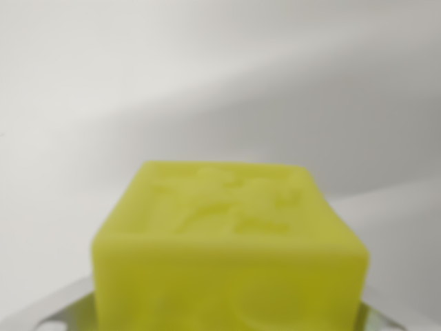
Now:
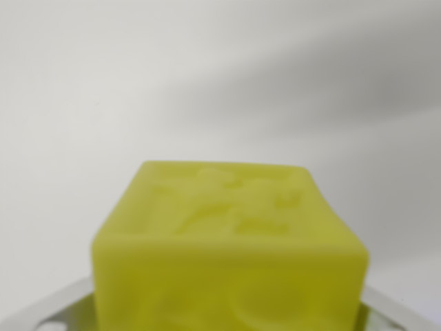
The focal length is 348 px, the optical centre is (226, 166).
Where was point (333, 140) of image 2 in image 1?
[404, 194]
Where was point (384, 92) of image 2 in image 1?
out of view
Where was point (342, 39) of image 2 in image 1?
[429, 22]
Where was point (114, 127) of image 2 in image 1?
[32, 174]
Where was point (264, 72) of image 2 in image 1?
[289, 81]
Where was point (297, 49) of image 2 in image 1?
[348, 40]
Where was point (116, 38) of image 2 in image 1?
[24, 22]
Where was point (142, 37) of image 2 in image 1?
[72, 19]
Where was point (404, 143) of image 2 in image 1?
out of view
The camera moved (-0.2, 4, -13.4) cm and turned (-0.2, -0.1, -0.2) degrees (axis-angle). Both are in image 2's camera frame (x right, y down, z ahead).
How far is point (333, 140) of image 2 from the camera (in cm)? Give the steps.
Same point in image 1: (404, 194)
Lens distortion: small
Without the rotation = (404, 194) rotated by (0.2, 0.1, 0.2) degrees = (405, 193)
Parallax in x = 405 − 333 = 72 px
Pixels from centre = 405 − 226 = 179 px
Depth = (focal length × move right − pixels from centre × move ahead) / parallax = (348 × (-0.2) − 179 × (-13.4)) / 72 = (-69.6 − (-2398.6)) / 72 = 2329 / 72 = 32.3 cm
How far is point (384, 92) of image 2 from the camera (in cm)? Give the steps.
Same point in image 1: out of view, so can't triangulate
Depth by eye ≈ 31.5 cm
